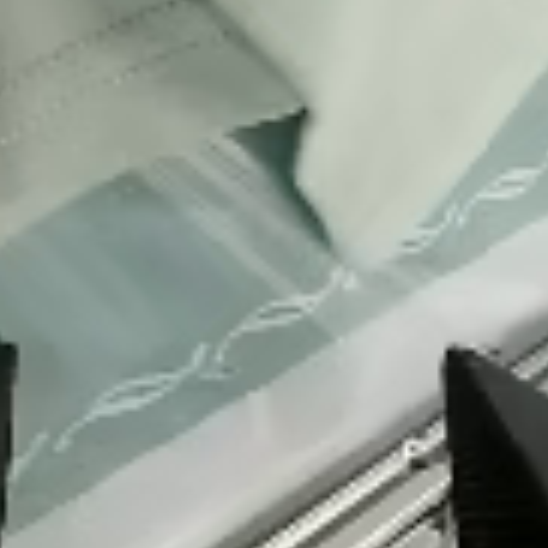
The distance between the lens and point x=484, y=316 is 34.4 cm.
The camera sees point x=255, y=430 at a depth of 28.6 cm.
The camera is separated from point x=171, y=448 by 26.5 cm.
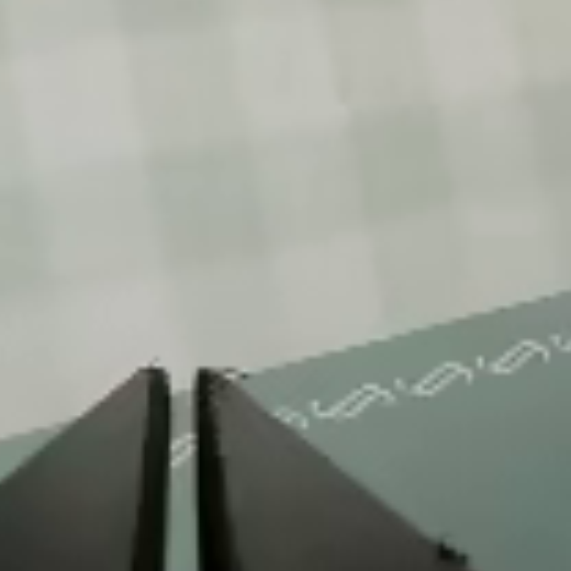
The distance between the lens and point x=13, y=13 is 40.8 cm.
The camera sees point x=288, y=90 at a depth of 45.1 cm.
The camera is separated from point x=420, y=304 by 47.0 cm.
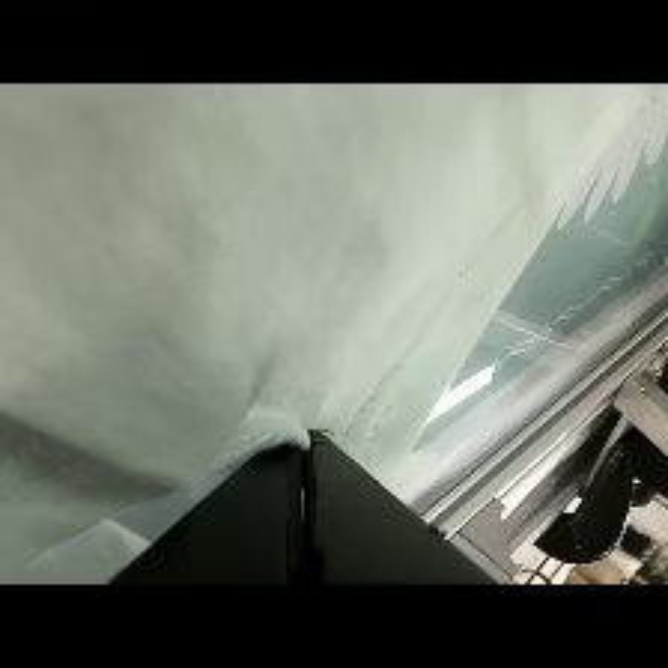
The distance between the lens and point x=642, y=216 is 27.0 cm.
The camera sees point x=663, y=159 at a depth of 25.0 cm.
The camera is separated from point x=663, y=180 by 26.3 cm.
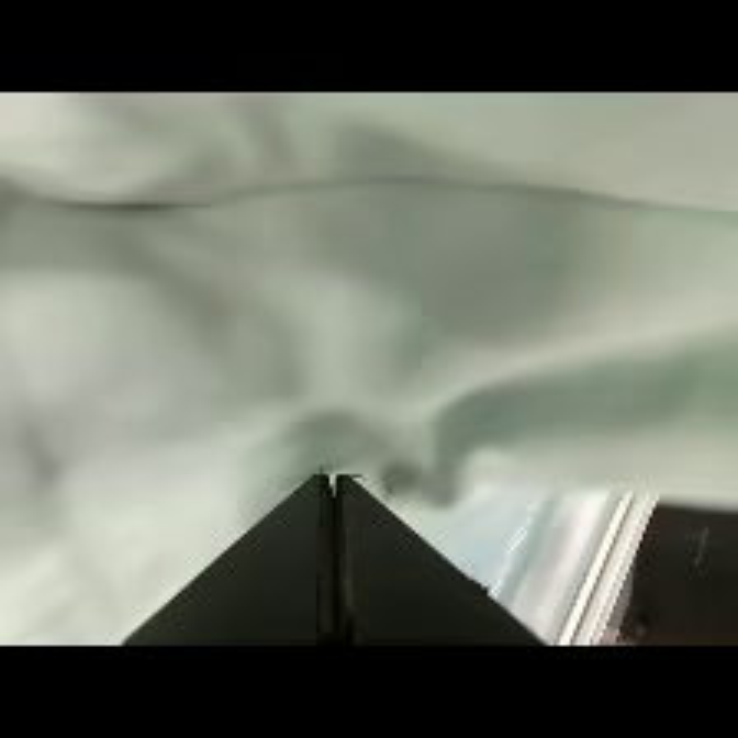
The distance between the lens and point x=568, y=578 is 39.7 cm.
